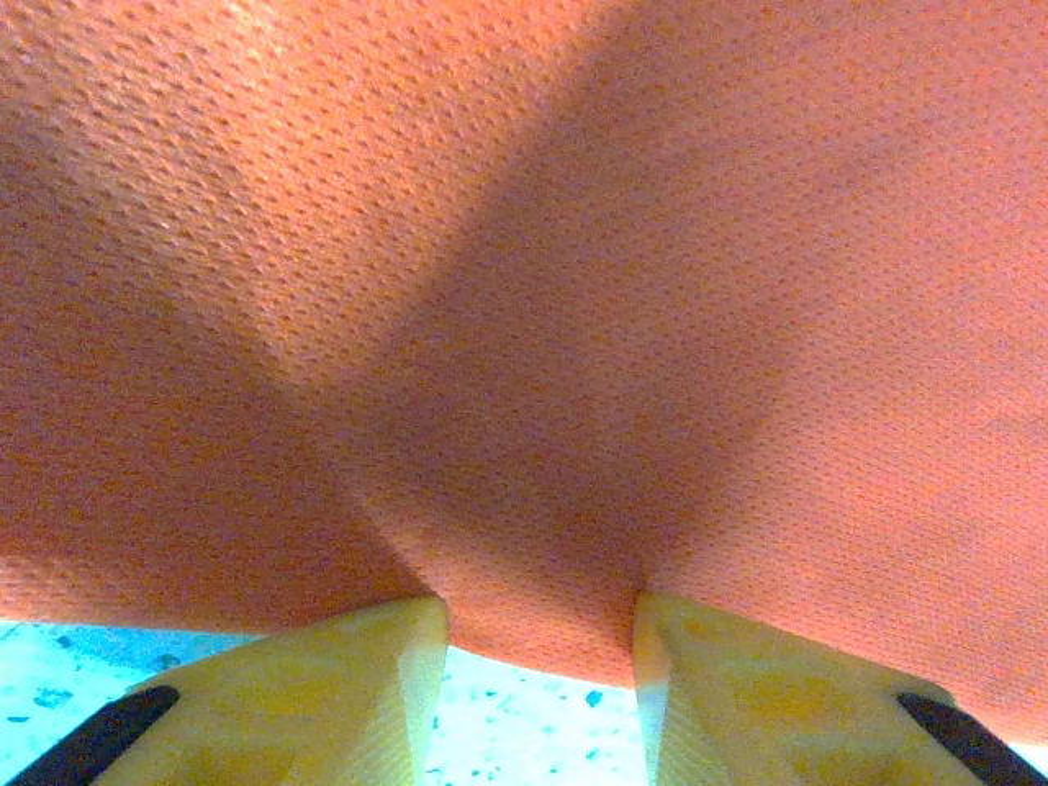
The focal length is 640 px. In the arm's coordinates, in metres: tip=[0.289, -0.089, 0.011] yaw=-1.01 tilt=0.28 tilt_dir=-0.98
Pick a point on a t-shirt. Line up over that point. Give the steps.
T-shirt: at (524, 295)
Going straight down, the gripper lands at: (527, 613)
Error right in the picture: about 0.001 m
Error up in the picture: about 0.049 m
Picture right, in the arm's axes = (cos(yaw), sin(yaw)) = (cos(-1.01), sin(-1.01)) = (0.532, -0.847)
Picture up, in the arm's axes = (-sin(yaw), cos(yaw)) = (0.847, 0.532)
Move = error right * picture right + error up * picture up = 0.001 * (0.532, -0.847) + 0.049 * (0.847, 0.532) = (0.042, 0.025) m
Target = tip + move = (0.289, -0.089) + (0.042, 0.025) = (0.331, -0.064) m
Length of the move = sqrt(0.042^2 + 0.025^2) = 0.049 m
Lined up already (within 0.02 m)? 0.049 >= 0.02, so no
